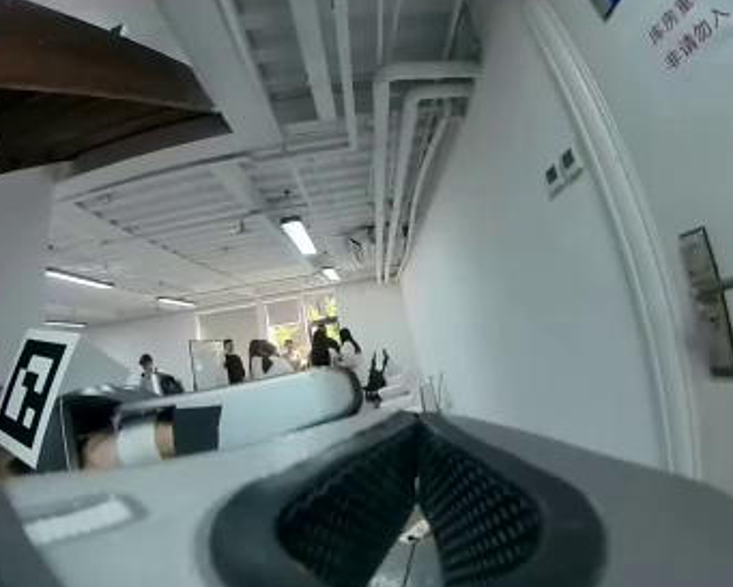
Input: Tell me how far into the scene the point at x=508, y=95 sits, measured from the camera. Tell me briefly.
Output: Roughly 1101 mm from the viewpoint.
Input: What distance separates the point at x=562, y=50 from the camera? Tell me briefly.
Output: 685 mm, roughly.
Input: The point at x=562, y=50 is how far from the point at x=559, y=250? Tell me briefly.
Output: Around 674 mm, point to point.
